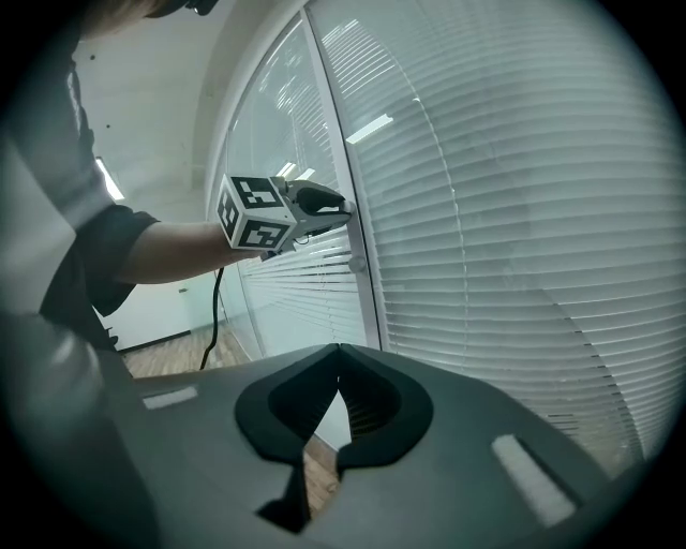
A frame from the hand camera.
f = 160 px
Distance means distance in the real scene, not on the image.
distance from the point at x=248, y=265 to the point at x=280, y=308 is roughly 0.361 meters
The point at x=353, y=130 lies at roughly 0.272 meters from the camera.
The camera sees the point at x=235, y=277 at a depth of 1.070 meters.
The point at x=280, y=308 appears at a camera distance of 0.607 meters.
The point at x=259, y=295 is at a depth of 0.748 meters.
